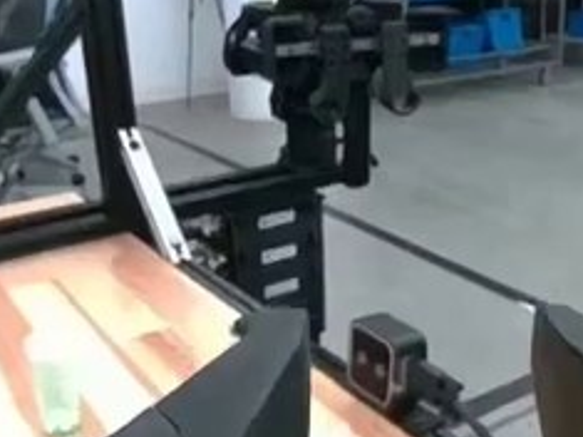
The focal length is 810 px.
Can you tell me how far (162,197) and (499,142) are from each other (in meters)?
3.649

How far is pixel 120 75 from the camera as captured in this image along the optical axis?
2.615ft

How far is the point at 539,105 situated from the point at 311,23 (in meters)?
4.388

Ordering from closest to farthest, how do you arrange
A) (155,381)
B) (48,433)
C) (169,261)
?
(48,433), (155,381), (169,261)

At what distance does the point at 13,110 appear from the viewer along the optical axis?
768mm

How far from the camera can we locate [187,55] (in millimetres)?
4418

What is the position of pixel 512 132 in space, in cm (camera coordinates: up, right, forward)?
(47.4, 122.7, 435.4)

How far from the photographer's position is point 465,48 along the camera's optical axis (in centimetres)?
474.3

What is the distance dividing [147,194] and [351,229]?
2.397 m

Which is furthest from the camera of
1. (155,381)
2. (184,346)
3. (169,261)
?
(169,261)

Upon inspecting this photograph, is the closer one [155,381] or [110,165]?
[155,381]

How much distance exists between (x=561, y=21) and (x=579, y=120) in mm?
814

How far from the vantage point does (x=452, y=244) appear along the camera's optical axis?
2.945 m

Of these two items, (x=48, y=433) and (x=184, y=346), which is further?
(x=184, y=346)

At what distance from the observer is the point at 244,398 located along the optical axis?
78mm

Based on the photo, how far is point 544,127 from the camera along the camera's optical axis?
442.8 centimetres

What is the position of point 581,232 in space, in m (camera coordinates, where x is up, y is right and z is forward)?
(-0.052, 1.111, 2.985)

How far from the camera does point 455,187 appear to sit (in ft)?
11.591

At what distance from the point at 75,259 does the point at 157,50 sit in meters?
3.678

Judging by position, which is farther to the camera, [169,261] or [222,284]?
[169,261]

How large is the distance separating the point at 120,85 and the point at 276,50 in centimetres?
15.7

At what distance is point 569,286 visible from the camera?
8.397ft

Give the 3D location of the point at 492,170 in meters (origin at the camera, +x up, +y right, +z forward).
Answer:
(0.230, 0.958, 3.741)
